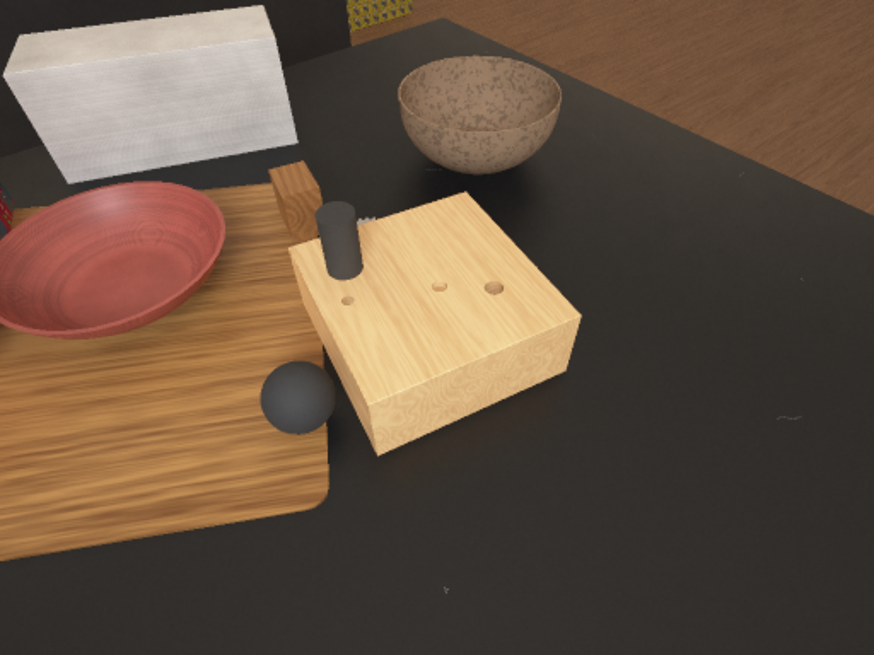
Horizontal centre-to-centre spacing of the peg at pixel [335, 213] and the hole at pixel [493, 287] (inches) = 3.4 in
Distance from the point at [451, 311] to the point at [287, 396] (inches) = 3.8 in
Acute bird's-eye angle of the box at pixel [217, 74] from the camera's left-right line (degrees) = 19°
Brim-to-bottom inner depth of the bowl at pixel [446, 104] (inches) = 2.1 in
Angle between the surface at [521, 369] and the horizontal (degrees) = 90°
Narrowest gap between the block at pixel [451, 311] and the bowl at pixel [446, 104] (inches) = 2.5 in
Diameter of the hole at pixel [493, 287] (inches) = 0.4 in
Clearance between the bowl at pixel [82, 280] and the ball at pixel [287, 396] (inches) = 3.2 in
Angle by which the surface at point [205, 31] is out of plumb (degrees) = 90°
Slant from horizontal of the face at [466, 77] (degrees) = 79°
